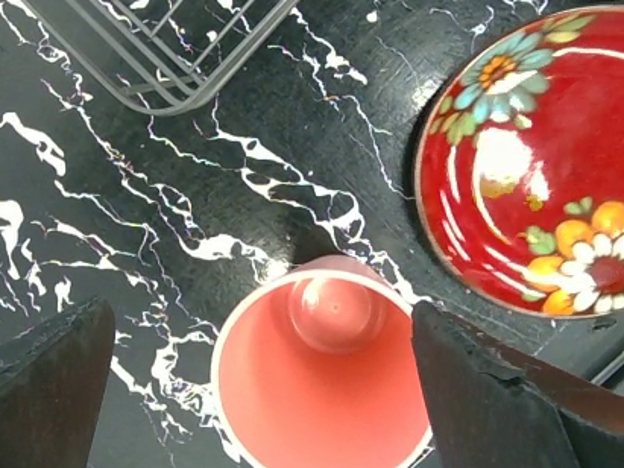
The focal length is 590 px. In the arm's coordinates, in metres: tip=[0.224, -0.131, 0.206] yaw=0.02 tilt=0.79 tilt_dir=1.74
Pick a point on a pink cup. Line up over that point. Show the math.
Pink cup: pixel (316, 394)
Where the gripper would land: (294, 267)
Offset right in the picture ≈ 0.005 m
Offset up in the picture ≈ -0.073 m
Picture right, in the arm's axes = (cos(yaw), sin(yaw)) = (cos(0.02), sin(0.02)) = (1.000, 0.020)
Picture up, in the arm's axes = (-sin(yaw), cos(yaw)) = (-0.020, 1.000)
Move = offset right × picture right + offset up × picture up = 0.005 × (1.000, 0.020) + (-0.073) × (-0.020, 1.000) = (0.006, -0.073) m
Goal = tip + move = (0.224, -0.131) + (0.006, -0.073) = (0.230, -0.204) m
Distance to move = √(0.006² + (-0.073)²) = 0.073 m
Lined up before moving (within 0.02 m)? 0.073 ≥ 0.02, so no
